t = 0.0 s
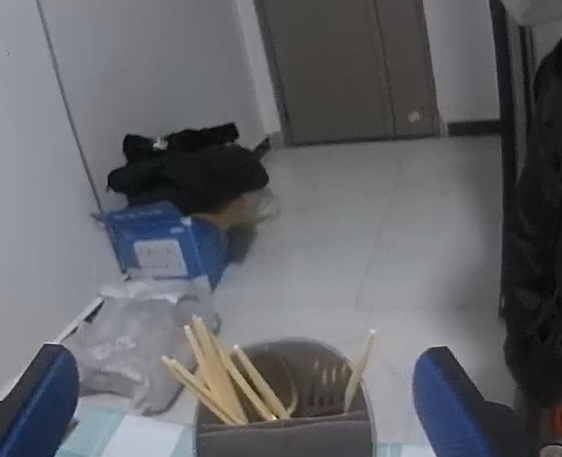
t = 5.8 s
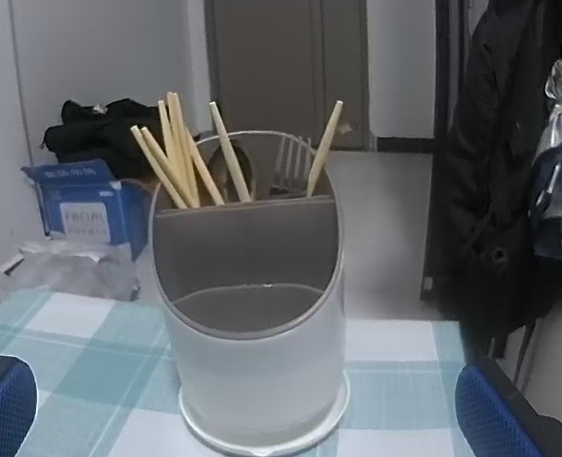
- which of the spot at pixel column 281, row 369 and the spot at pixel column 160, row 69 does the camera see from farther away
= spot at pixel column 160, row 69
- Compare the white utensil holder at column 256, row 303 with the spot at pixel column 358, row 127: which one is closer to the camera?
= white utensil holder at column 256, row 303
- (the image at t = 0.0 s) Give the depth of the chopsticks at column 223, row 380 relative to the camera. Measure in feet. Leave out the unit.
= 1
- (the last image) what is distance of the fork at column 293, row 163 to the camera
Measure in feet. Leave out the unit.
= 1
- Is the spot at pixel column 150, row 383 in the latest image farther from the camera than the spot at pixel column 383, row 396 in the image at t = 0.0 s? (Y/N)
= N.
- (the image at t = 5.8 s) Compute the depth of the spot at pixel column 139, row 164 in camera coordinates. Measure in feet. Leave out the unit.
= 5
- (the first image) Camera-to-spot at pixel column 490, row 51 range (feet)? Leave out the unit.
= 7
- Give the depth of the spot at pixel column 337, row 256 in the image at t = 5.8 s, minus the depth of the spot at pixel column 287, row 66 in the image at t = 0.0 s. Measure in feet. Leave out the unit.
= -8
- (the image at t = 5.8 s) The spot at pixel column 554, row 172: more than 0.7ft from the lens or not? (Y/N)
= Y.
